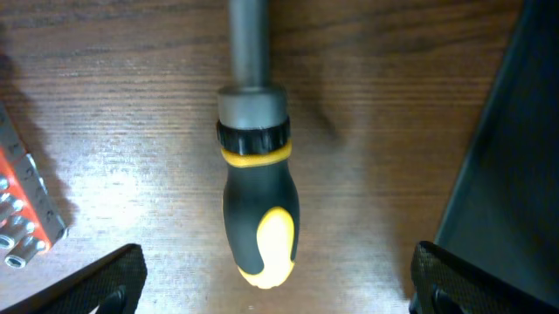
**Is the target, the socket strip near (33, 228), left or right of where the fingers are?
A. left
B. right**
A

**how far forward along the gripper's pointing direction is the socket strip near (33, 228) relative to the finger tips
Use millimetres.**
27 millimetres

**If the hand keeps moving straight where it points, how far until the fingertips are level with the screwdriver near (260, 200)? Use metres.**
0.008 metres

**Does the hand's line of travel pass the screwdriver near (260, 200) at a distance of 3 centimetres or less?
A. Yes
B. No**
A

